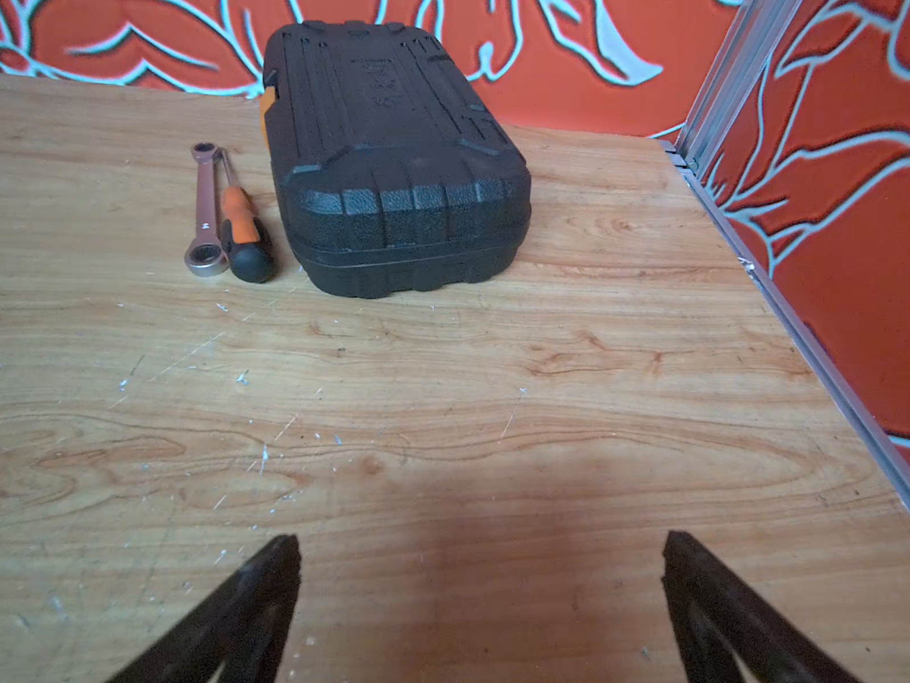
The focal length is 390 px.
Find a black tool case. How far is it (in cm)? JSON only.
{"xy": [390, 161], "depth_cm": 20.5}
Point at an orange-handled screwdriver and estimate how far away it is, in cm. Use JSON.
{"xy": [241, 226], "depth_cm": 22.2}
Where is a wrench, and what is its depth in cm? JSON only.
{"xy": [206, 208], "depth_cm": 25.6}
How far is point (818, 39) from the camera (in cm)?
31.4
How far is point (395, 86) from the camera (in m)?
0.26
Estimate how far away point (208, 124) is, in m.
0.33
